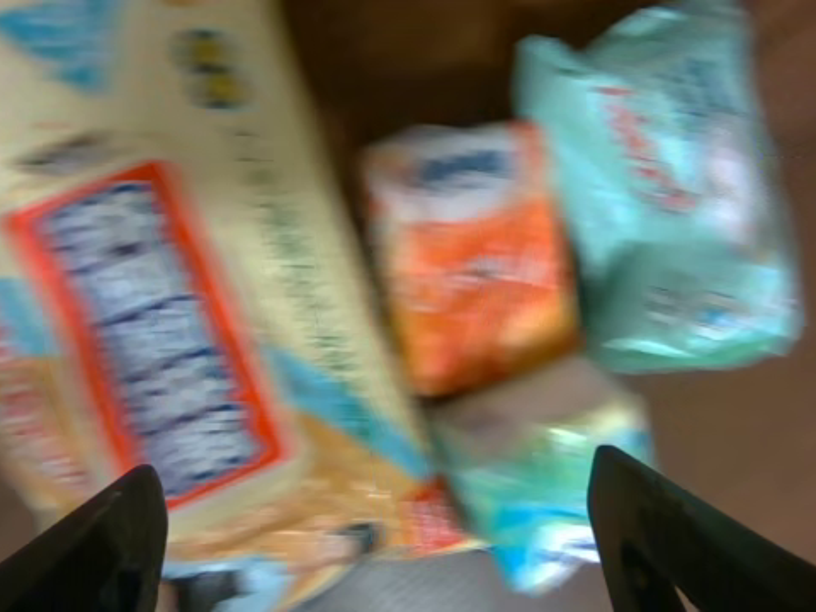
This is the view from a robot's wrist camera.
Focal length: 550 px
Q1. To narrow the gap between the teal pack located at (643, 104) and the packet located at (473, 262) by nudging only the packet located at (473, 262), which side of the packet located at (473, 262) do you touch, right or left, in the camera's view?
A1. Left

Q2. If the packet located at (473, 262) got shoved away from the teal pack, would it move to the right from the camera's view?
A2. No

